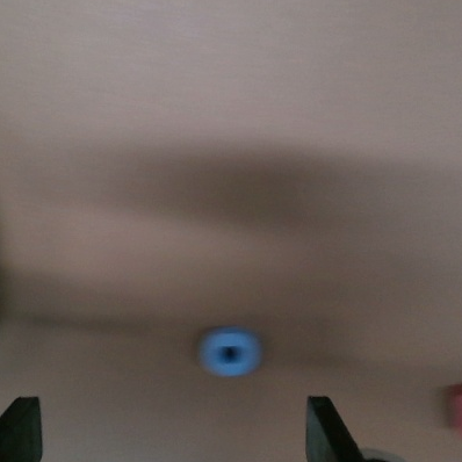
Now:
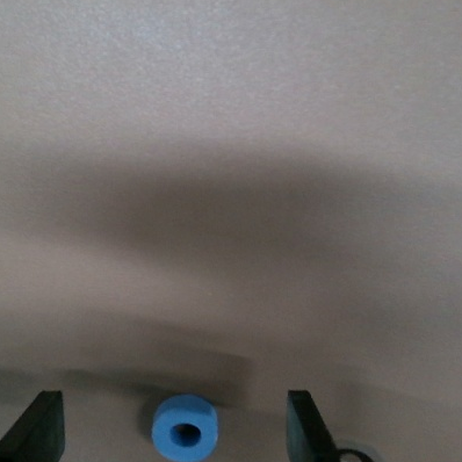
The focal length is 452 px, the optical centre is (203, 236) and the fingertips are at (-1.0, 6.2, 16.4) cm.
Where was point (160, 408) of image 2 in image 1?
[208, 337]
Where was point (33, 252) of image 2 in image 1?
[113, 222]
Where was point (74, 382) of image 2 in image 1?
[143, 319]
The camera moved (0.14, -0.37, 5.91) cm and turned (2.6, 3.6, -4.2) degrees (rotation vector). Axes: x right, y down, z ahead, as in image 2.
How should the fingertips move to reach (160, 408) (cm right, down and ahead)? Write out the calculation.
In image 1: (208, 337)
Lens distortion: small
Without the rotation = (208, 337) rotated by (-2.6, -3.6, 4.2) degrees = (171, 358)
Shift in y = 358 - 408 = -50 px
Pixels from centre = 358 - 236 = 122 px
Depth = (focal length · move down - pixels from centre · move ahead) / shift = (452 · (-0.37) - 122 · 5.91) / (-50) = (-167.24 - 721.02) / (-50) = -888.26 / (-50) = 17.8 cm
Right of the camera = (x - centre x) · depth / focal length = (160 - 203) · 17.8 / 452 = -1.7 cm
Down from the camera = (y - centre y) · depth / focal length = (408 - 236) · 17.8 / 452 = 6.8 cm
Offset = (right, down, depth) - fingertips = (-1.7, 6.8, 17.8) - (-1.0, 6.2, 16.4) = (-0.7, 0.6, 1.4) cm
Would closing now pinch that exact spot? maybe
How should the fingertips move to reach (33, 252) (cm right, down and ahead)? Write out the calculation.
In image 1: (113, 222)
Lens distortion: small
Without the rotation = (113, 222) rotated by (-2.6, -3.6, 4.2) degrees = (84, 235)
Shift in x = 84 - 33 = 51 px
Pixels from centre = 84 - 203 = -119 px
Depth = (focal length · move right - pixels from centre · move ahead) / shift = (452 · 0.14 - (-119) · 5.91) / 51 = (63.28 - (-703.29)) / 51 = 766.57 / 51 = 15.0 cm
Right of the camera = (x - centre x) · depth / focal length = (33 - 203) · 15.0 / 452 = -5.6 cm
Down from the camera = (y - centre y) · depth / focal length = (252 - 236) · 15.0 / 452 = 0.5 cm
Offset = (right, down, depth) - fingertips = (-5.6, 0.5, 15.0) - (-1.0, 6.2, 16.4) = (-4.6, -5.7, -1.4) cm
Would closing now pinch that exact spot? no
